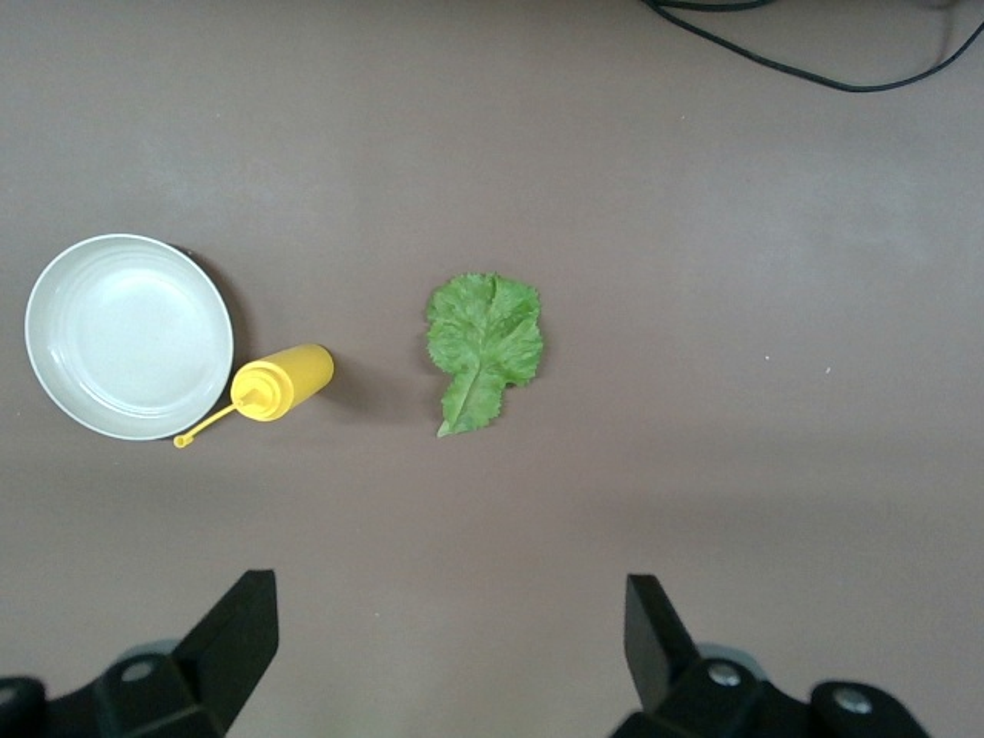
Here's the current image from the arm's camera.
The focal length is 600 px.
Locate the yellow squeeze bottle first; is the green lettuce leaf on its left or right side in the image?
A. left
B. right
B.
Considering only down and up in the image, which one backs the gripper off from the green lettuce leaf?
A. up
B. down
B.
